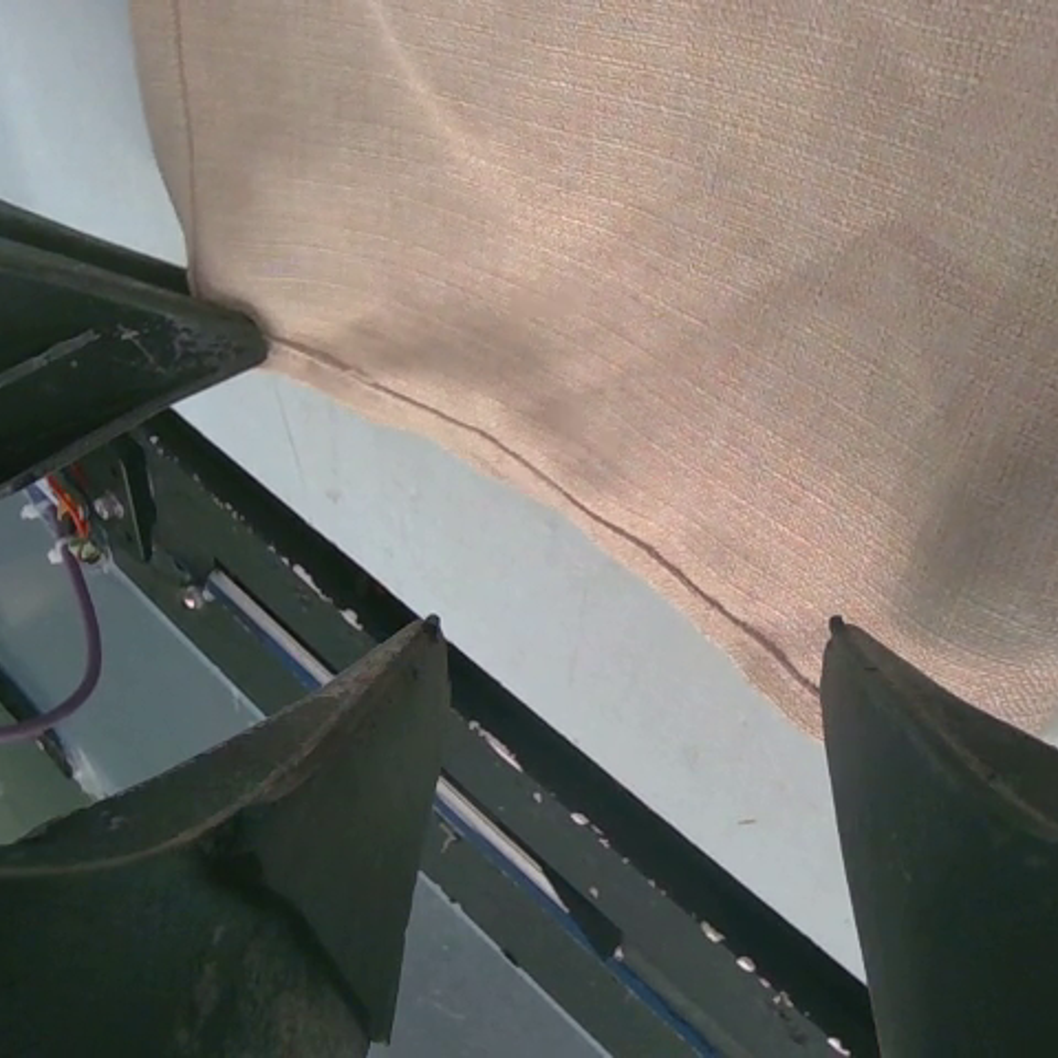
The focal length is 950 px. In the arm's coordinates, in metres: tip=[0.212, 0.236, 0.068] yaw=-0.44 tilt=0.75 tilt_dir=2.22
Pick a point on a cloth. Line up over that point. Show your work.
Cloth: at (825, 276)
Spot straight below the gripper: (807, 502)
Offset right in the image ≈ -0.002 m
Offset up in the image ≈ 0.043 m
Image right, in the arm's axes = (cos(yaw), sin(yaw)) = (cos(-0.44), sin(-0.44)) = (0.905, -0.426)
Image up, in the arm's axes = (-sin(yaw), cos(yaw)) = (0.426, 0.905)
Move = offset right × image right + offset up × image up = -0.002 × (0.905, -0.426) + 0.043 × (0.426, 0.905) = (0.017, 0.040) m
Goal = tip + move = (0.212, 0.236) + (0.017, 0.040) = (0.229, 0.276) m
Distance to move = √(0.017² + 0.040²) = 0.043 m
Lined up before moving (within 0.02 m)? 0.043 ≥ 0.02, so no
